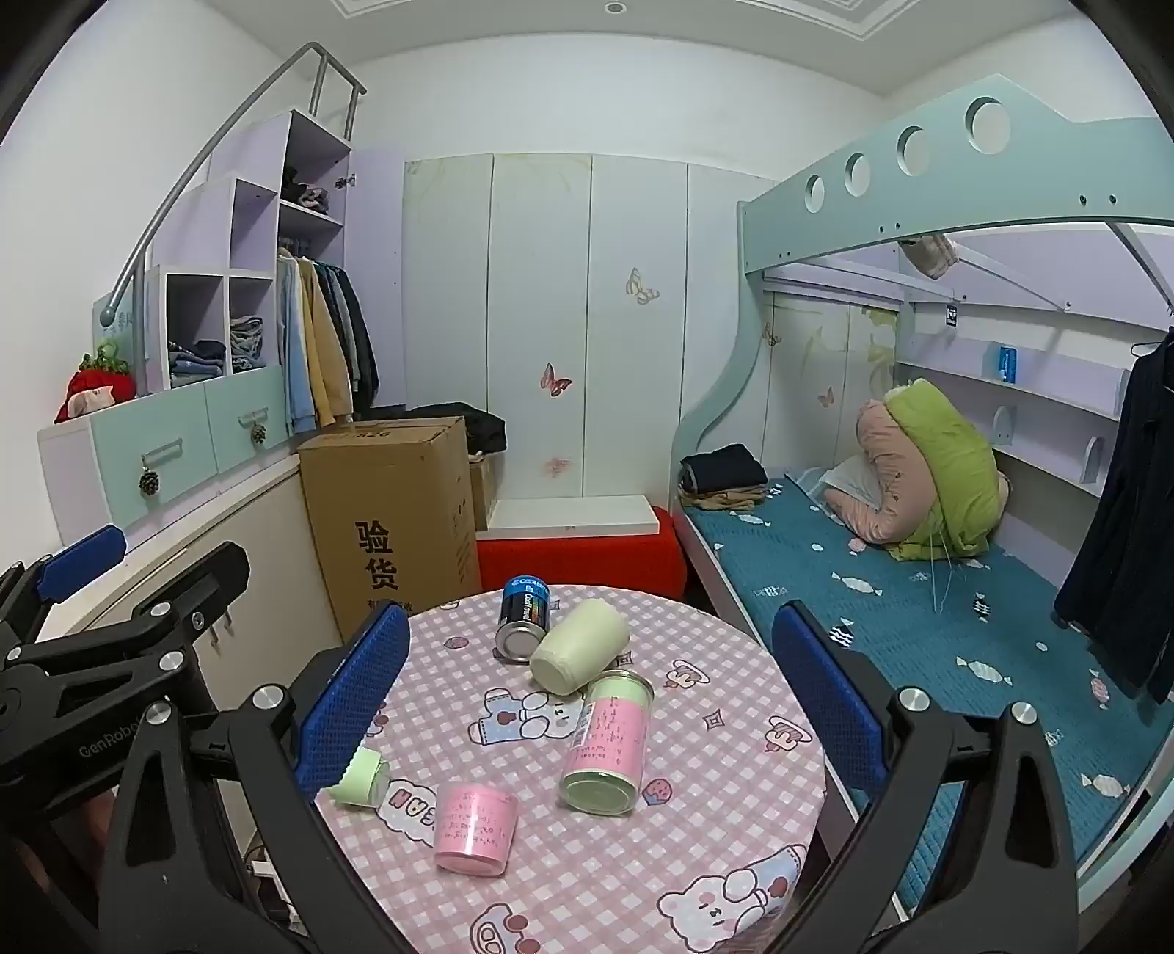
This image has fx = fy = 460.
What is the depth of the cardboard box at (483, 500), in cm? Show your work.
Real size ≈ 26.8 cm
Edge pixels: (483, 455), (483, 530)
Size in pixels = 530 − 455 = 75 px
Depth = focal length × real size ÷ size in pixels = 460 × 26.8 ÷ 75 = 164.4 cm
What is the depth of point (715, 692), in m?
0.458
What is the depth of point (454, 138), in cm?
141.2
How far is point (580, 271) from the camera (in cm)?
163.4
